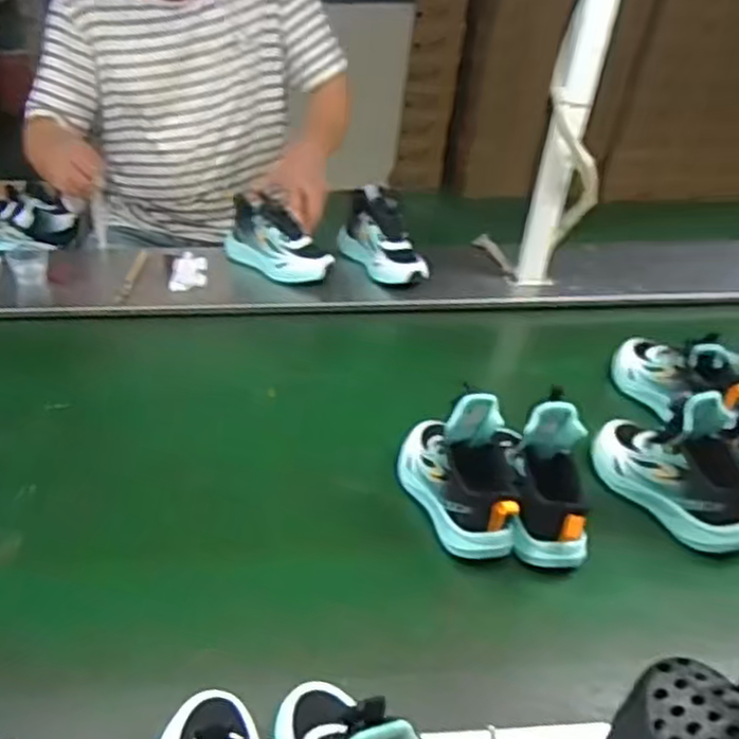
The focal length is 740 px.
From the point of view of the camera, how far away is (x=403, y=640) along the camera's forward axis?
71.7cm

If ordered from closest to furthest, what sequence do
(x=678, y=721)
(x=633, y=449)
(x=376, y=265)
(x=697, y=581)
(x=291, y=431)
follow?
1. (x=678, y=721)
2. (x=697, y=581)
3. (x=633, y=449)
4. (x=291, y=431)
5. (x=376, y=265)

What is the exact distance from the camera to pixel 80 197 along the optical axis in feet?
3.999

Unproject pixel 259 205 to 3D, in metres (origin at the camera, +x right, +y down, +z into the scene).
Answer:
(-0.192, -0.266, 1.287)

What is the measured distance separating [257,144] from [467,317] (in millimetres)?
569

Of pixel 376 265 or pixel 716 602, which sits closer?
pixel 716 602

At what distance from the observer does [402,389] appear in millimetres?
1233

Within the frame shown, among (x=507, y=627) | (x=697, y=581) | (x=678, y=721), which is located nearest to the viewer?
(x=678, y=721)

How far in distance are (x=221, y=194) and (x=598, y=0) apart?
2.425 ft

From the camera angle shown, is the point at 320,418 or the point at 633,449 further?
the point at 320,418

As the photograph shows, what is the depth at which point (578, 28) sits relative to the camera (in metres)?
1.187

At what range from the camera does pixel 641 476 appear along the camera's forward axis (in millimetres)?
893

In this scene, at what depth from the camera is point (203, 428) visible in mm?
1037

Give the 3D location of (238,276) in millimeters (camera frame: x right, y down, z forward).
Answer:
(-231, -153, 1295)

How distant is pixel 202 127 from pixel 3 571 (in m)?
1.089

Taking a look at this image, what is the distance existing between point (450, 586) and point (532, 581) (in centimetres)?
9.3

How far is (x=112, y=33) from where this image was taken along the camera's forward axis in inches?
56.57

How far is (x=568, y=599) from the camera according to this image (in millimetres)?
801

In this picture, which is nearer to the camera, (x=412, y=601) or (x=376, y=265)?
(x=412, y=601)

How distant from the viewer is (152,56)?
4.800 feet

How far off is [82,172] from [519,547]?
0.910 m

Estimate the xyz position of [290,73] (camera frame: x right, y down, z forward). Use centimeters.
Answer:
(-16.9, -56.8, 156.1)

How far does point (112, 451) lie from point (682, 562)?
26.86 inches
